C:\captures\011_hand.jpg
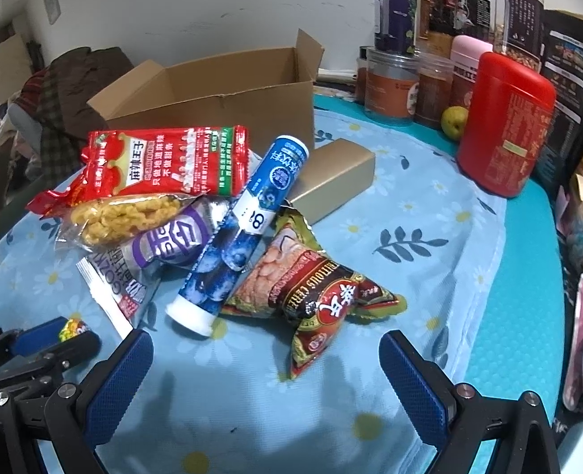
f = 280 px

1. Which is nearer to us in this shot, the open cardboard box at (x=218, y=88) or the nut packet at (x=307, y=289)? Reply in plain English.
Closer: the nut packet
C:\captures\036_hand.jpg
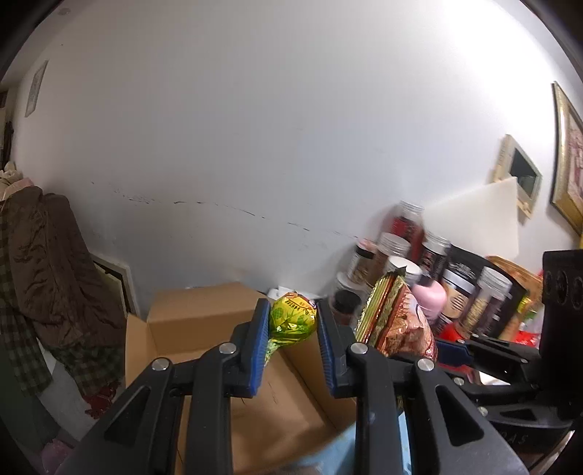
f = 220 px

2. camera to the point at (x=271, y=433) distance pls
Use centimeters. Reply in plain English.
It's roughly 23.4 cm from the lens.
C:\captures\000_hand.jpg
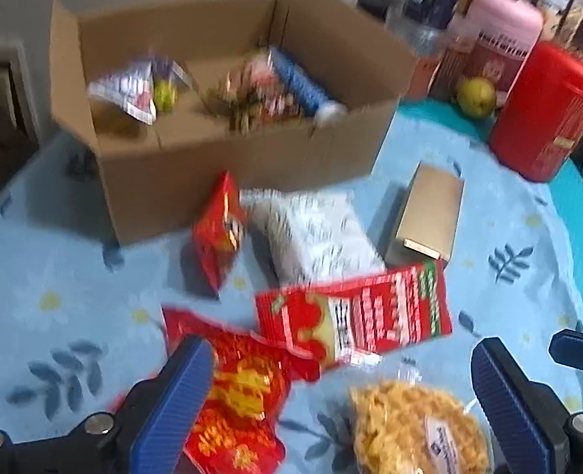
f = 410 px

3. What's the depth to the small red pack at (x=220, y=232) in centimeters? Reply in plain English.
Roughly 25.1 cm from the viewpoint.
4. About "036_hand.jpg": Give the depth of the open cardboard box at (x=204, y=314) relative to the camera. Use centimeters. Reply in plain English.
I'd say 31.6 cm.
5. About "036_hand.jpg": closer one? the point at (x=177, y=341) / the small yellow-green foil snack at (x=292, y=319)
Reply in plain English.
The nearer one is the small yellow-green foil snack at (x=292, y=319).
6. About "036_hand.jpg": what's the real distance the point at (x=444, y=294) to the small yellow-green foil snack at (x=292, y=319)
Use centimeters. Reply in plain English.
Best guess: 44.2 cm.
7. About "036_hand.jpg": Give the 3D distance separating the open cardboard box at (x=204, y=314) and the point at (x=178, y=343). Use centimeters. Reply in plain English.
Somewhere around 7.7 cm.
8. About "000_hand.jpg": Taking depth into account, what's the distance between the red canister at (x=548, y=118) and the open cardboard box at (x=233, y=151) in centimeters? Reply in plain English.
That's roughly 33.4 cm.
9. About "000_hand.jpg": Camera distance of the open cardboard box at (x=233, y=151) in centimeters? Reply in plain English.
Roughly 25.5 cm from the viewpoint.
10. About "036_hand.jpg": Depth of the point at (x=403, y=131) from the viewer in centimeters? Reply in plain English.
It's 39.2 cm away.
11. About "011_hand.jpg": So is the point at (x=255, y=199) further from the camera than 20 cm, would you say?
no
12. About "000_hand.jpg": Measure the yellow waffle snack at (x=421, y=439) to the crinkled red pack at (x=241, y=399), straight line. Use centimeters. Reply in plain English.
I get 9.4 cm.
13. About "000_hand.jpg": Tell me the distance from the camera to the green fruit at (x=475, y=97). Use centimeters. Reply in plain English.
About 46.1 cm from the camera.
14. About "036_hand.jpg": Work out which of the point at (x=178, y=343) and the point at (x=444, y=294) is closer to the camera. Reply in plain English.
The point at (x=178, y=343) is closer to the camera.
